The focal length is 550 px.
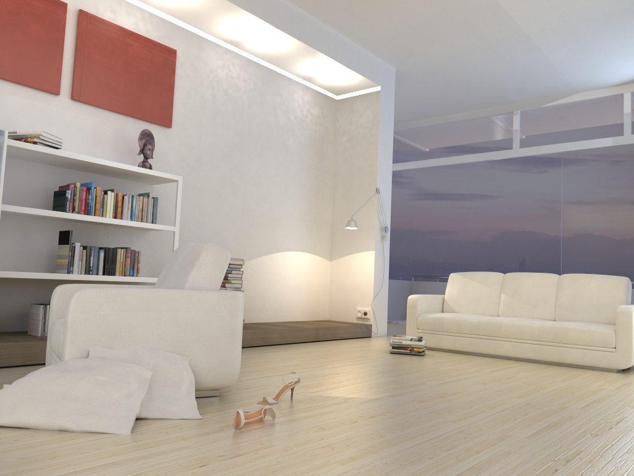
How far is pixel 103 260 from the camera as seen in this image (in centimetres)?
447

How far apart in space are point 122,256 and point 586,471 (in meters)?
3.74

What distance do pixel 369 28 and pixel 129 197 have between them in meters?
3.43

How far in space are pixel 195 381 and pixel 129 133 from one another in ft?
10.0

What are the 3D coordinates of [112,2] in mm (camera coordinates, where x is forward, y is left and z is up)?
(5002, 1859, 2141)

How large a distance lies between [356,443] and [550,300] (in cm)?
401

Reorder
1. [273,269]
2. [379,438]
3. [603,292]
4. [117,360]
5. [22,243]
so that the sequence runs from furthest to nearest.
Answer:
[273,269]
[603,292]
[22,243]
[117,360]
[379,438]

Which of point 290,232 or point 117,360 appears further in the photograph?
point 290,232

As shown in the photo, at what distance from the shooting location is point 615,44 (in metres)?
6.43

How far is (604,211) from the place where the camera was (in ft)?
25.2

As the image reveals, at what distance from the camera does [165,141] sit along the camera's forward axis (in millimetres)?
5408

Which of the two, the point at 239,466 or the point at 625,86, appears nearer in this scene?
the point at 239,466

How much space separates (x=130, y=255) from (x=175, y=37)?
234 cm

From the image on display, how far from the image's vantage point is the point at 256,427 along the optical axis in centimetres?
241

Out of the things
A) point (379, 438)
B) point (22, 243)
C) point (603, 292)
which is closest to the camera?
point (379, 438)

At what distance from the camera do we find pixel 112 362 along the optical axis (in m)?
2.49

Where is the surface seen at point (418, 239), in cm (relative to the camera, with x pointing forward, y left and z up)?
(1338, -247, -4)

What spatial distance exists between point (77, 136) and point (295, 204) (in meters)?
2.84

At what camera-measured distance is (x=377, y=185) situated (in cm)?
704

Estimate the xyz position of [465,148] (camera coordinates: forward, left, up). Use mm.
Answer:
(14011, -3800, 2283)

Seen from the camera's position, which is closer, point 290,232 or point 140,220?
point 140,220

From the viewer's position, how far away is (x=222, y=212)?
596 centimetres

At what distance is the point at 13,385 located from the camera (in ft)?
7.75
